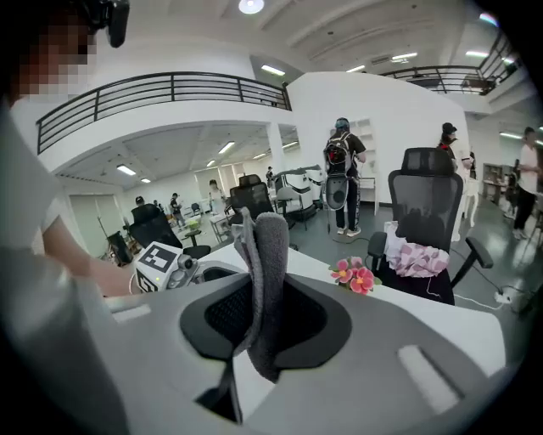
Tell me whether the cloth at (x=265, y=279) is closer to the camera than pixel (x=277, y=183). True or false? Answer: True.
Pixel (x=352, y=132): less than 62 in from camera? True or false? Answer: False.
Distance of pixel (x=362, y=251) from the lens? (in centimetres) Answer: Approx. 138 cm.
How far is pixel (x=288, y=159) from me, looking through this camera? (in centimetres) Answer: Approx. 558 cm.
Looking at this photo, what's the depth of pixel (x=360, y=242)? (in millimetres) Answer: Approx. 1549 mm.
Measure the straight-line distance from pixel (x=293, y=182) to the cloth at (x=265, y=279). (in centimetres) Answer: Approx. 254 cm.
